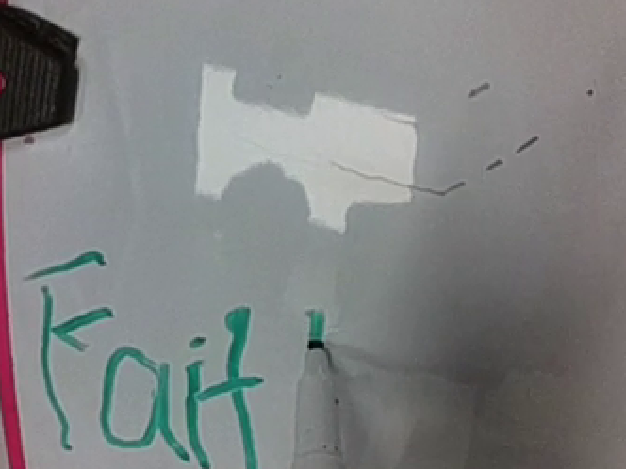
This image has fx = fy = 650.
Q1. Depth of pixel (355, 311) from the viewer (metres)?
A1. Around 0.134 m.

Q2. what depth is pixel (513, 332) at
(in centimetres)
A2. Around 12.8 cm.

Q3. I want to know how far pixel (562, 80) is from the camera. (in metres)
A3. Around 0.113 m.

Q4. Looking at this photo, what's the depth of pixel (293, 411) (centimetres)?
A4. Around 14.3 cm.

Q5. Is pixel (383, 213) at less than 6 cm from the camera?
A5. No.

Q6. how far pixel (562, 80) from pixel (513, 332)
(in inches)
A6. Around 2.0 in.

